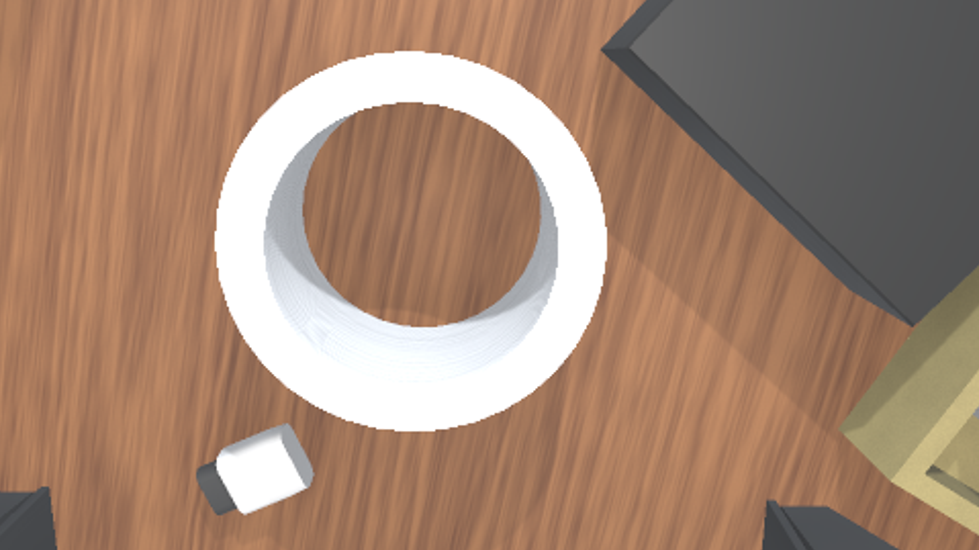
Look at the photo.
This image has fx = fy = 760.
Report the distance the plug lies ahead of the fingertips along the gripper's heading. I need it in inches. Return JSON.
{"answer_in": 5.6}
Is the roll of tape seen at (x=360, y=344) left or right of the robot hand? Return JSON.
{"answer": "left"}
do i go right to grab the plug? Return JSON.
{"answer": false}
